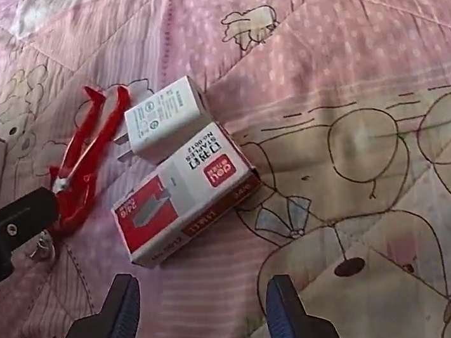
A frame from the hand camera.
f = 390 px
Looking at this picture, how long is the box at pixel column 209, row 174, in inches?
It's 2.7 in long.
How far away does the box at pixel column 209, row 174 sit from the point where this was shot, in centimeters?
Somewhere near 17.5 cm.
